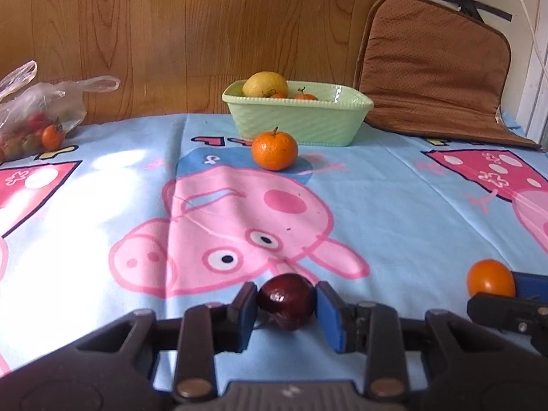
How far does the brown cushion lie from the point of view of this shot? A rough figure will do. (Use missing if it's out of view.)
21 in
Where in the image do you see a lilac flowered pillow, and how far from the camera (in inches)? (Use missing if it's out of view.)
missing
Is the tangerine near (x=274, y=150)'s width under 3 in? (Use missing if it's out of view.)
Yes
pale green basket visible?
Yes
